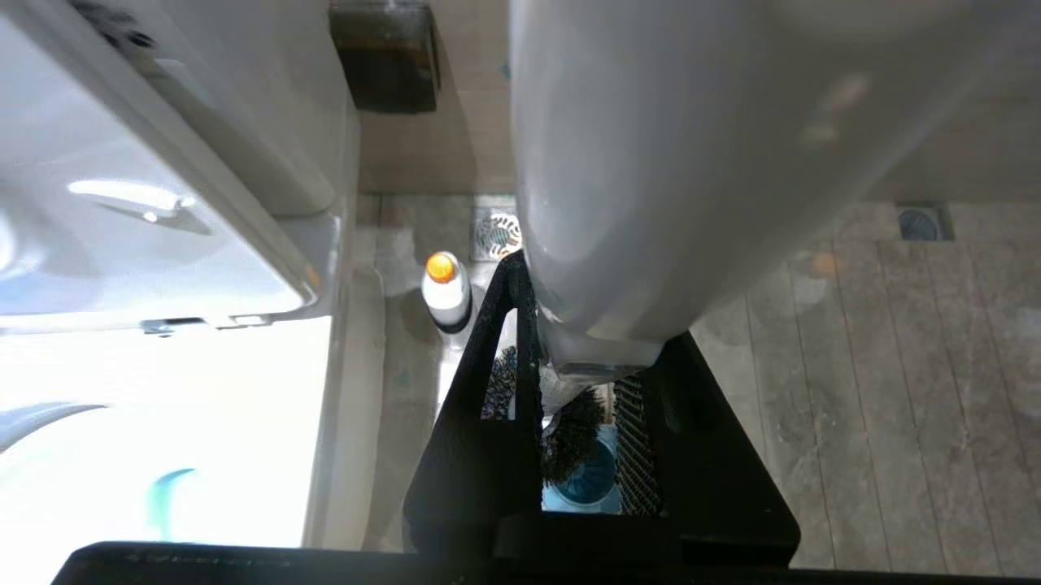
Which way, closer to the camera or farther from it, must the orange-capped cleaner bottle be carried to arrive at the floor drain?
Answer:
Farther.
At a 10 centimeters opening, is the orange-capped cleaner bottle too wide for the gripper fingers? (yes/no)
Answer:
No.
